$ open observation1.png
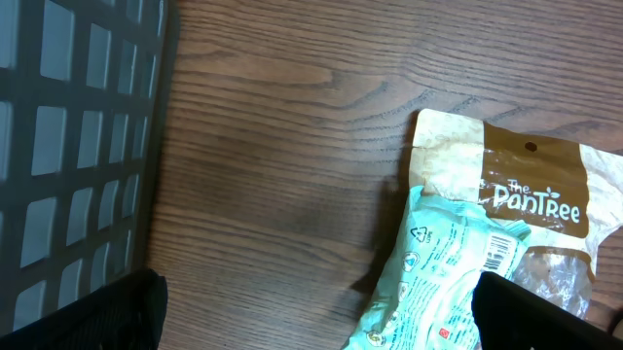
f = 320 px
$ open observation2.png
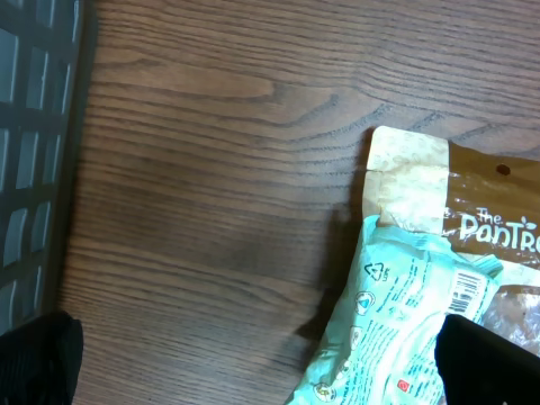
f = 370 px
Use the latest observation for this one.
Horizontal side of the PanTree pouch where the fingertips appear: left
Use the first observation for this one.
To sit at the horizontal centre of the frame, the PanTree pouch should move left.
